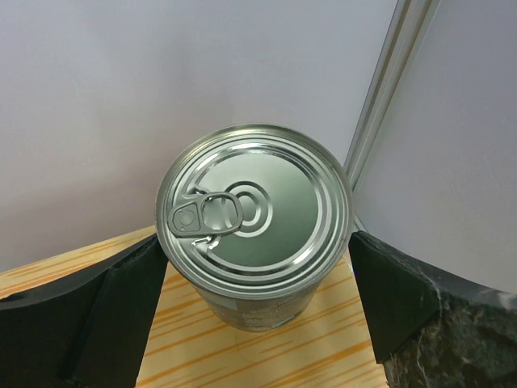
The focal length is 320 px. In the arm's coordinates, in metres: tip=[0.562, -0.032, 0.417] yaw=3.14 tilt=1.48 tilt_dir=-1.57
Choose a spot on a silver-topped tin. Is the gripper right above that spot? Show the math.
Silver-topped tin: pixel (255, 214)
Spot straight below the gripper: (260, 237)
Offset right in the picture ≈ -0.001 m
Offset up in the picture ≈ -0.004 m
Picture right, in the arm's axes = (cos(yaw), sin(yaw)) = (cos(3.14), sin(3.14)) = (-1.000, 0.002)
Picture up, in the arm's axes = (-sin(yaw), cos(yaw)) = (-0.002, -1.000)
Move = offset right × picture right + offset up × picture up = -0.001 × (-1.000, 0.002) + (-0.004) × (-0.002, -1.000) = (0.001, 0.004) m
New position = tip + move = (0.562, -0.032) + (0.001, 0.004) = (0.563, -0.028) m
Length of the move = √(0.001² + 0.004²) = 0.004 m
Lined up (within 0.02 m)? 0.004 < 0.02, so yes
